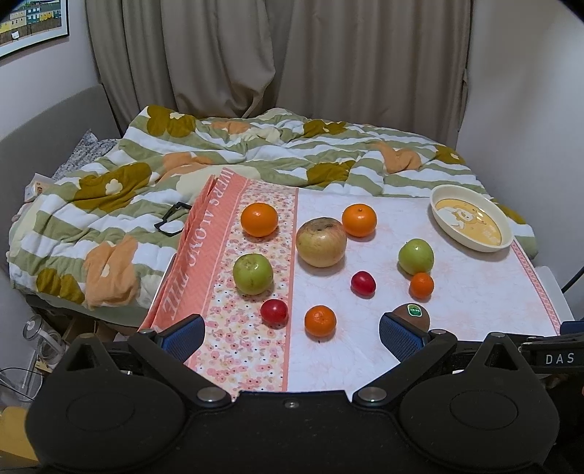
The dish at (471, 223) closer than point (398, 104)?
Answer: Yes
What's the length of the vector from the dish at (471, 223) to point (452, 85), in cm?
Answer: 125.8 cm or so.
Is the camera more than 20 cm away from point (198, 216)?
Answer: Yes
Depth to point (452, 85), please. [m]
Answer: Somewhere near 1.148 m.
